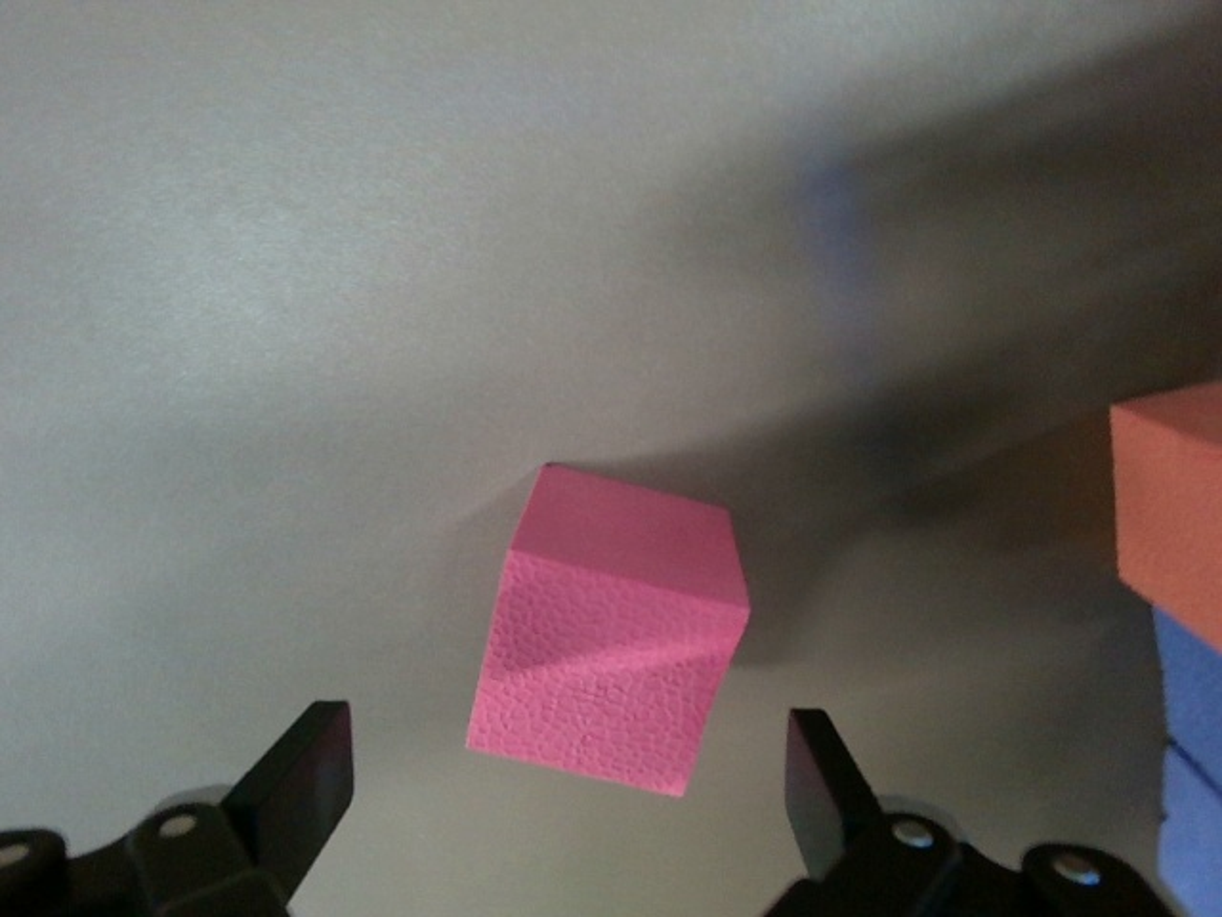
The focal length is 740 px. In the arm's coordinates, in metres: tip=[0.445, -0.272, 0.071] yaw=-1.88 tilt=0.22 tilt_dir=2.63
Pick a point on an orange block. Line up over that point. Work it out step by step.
Orange block: pixel (1165, 434)
Going straight down, the gripper lands at: (579, 689)
Gap right in the image ~ 0.154 m
Gap up in the image ~ 0.056 m
Image right, in the arm's axes = (cos(yaw), sin(yaw)) = (cos(-1.88), sin(-1.88)) = (-0.304, -0.953)
Image up, in the arm's axes = (-sin(yaw), cos(yaw)) = (0.953, -0.304)
Move = gap right * image right + gap up * image up = 0.154 * (-0.304, -0.953) + 0.056 * (0.953, -0.304) = (0.007, -0.164) m
Target = tip + move = (0.445, -0.272) + (0.007, -0.164) = (0.452, -0.436) m
Length of the move = sqrt(0.007**2 + (-0.164)**2) = 0.164 m
Lined up before moving (within 0.02 m)? 0.164 >= 0.02, so no
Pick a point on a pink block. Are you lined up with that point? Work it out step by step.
Pink block: pixel (621, 600)
Going straight down, the gripper lands at: (579, 689)
Gap right in the image ~ 0.012 m
Gap up in the image ~ 0.026 m
Image right, in the arm's axes = (cos(yaw), sin(yaw)) = (cos(-1.88), sin(-1.88)) = (-0.304, -0.953)
Image up, in the arm's axes = (-sin(yaw), cos(yaw)) = (0.953, -0.304)
Move = gap right * image right + gap up * image up = 0.012 * (-0.304, -0.953) + 0.026 * (0.953, -0.304) = (0.021, -0.019) m
Target = tip + move = (0.445, -0.272) + (0.021, -0.019) = (0.466, -0.291) m
Length of the move = sqrt(0.021**2 + (-0.019)**2) = 0.028 m
Lined up (within 0.02 m)? 0.028 >= 0.02, so no
